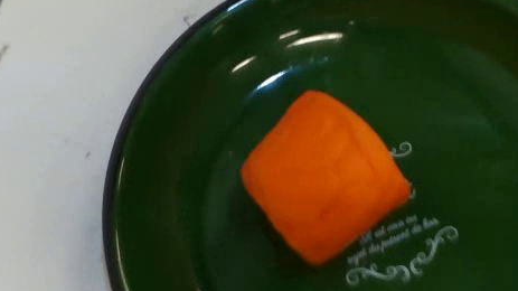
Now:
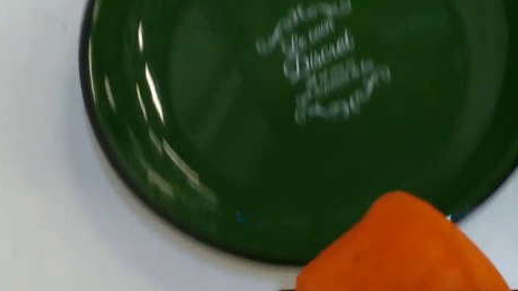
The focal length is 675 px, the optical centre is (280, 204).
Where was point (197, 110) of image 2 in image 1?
[233, 262]
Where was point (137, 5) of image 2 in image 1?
[172, 139]
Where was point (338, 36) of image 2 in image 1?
hidden
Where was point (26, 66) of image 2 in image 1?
[40, 197]
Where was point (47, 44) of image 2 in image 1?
[66, 173]
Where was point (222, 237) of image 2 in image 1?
out of view
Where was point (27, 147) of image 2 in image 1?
out of view
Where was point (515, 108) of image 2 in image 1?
out of view
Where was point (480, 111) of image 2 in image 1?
out of view
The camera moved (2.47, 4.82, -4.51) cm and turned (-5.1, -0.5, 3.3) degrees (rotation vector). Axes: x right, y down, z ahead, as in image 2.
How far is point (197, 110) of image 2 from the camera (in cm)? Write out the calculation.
Match in image 1: (233, 262)
Lens distortion: small
Without the rotation = (233, 262) rotated by (5.1, 0.5, -3.3) degrees = (241, 204)
Parallax in y = 204 - 110 = 94 px
Pixels from centre = 204 - 204 = 0 px
Depth = (focal length * move down - pixels from centre * move ahead) / parallax = (675 * 4.82 - 0 * (-4.51)) / 94 = (3253.5 - 0) / 94 = 3253.5 / 94 = 34.6 cm
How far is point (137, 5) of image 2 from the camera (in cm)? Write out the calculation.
Match in image 1: (172, 139)
Lens distortion: small
Without the rotation = (172, 139) rotated by (5.1, 0.5, -3.3) degrees = (171, 84)
Parallax in y = 84 - 5 = 79 px
Pixels from centre = 84 - 204 = -120 px
Depth = (focal length * move down - pixels from centre * move ahead) / parallax = (675 * 4.82 - (-120) * (-4.51)) / 79 = (3253.5 - 541.2) / 79 = 2712.3 / 79 = 34.3 cm
